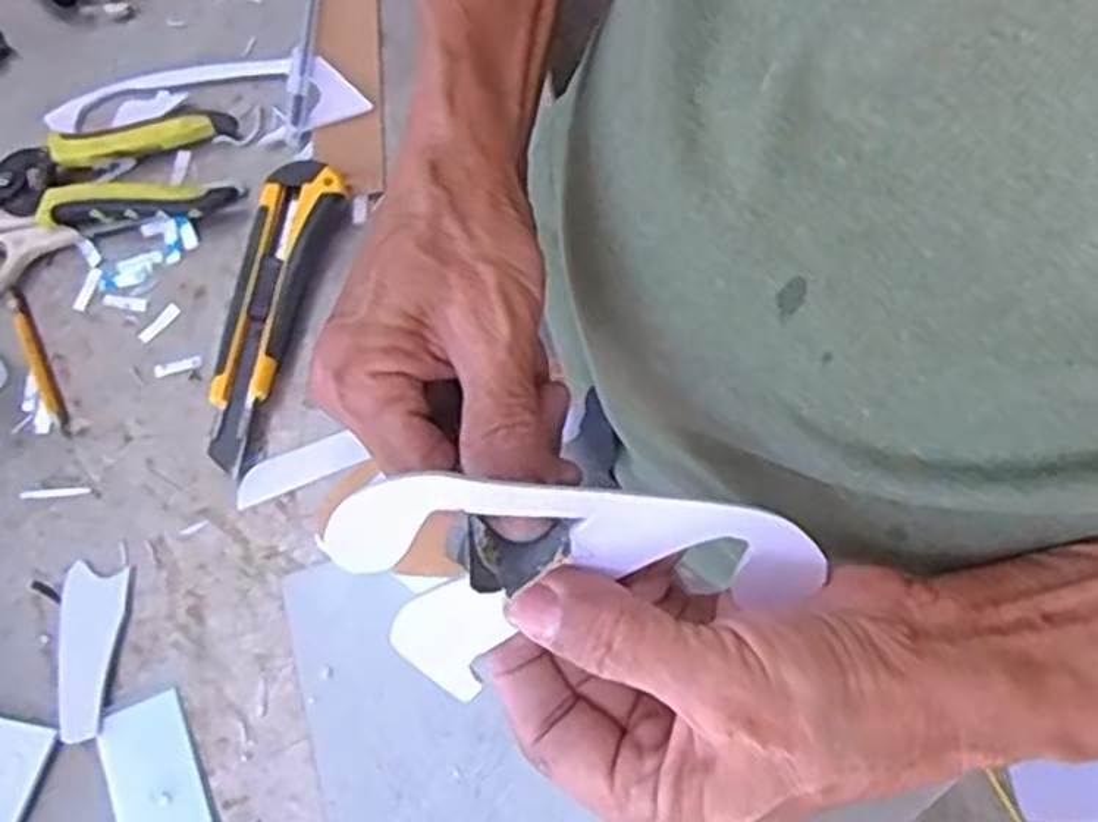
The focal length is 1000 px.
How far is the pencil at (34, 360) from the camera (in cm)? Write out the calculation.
Opposite edges: (11, 288), (64, 432)
Physical size parallel to the image plane: about 8.0 cm
Apparent size = sqrt((64 - 11)^2 + (432 - 288)^2) = 153 px
Depth = focal length * physical size / apparent size = 1000 * 8.0 / 153 = 52.3 cm
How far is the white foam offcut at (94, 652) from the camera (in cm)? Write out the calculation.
Opposite edges: (88, 564), (62, 742)
Physical size parallel to the image plane: about 8.5 cm
Apparent size = sqrt((88 - 62)^2 + (742 - 564)^2) = 180 px
Depth = focal length * physical size / apparent size = 1000 * 8.5 / 180 = 47.2 cm
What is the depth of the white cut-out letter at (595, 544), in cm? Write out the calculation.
Opposite edges: (388, 641), (786, 518)
Physical size parallel to the image plane: about 11.4 cm
Apparent size = sqrt((786 - 388)^2 + (641 - 518)^2) = 417 px
Depth = focal length * physical size / apparent size = 1000 * 11.4 / 417 = 27.3 cm
